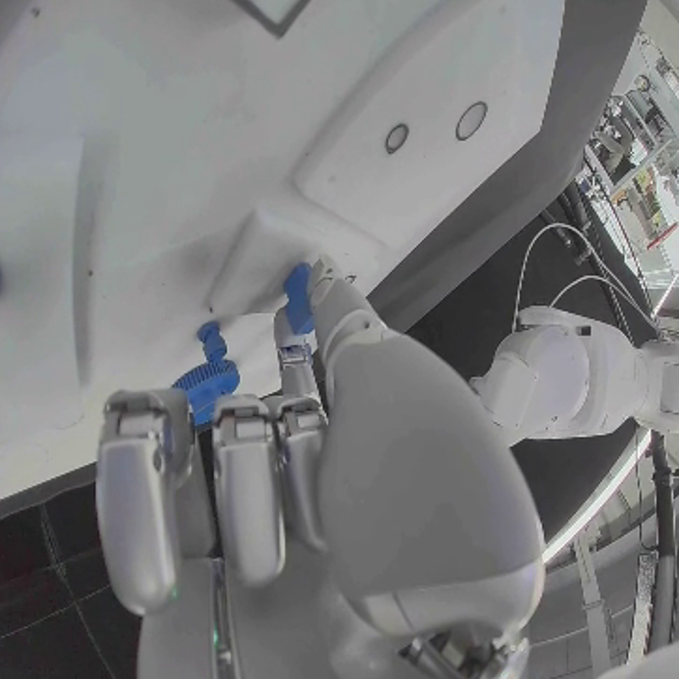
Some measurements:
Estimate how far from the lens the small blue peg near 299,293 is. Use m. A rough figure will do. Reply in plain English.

Its depth is about 0.14 m.

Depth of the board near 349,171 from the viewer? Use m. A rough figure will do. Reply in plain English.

About 0.11 m from the camera.

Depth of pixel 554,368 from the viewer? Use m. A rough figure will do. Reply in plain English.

0.17 m from the camera.

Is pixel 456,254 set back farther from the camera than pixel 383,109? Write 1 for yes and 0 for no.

1

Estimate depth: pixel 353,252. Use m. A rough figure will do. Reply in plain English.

It's roughly 0.17 m from the lens.

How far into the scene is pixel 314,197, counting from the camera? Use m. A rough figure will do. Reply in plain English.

Estimated at 0.11 m.

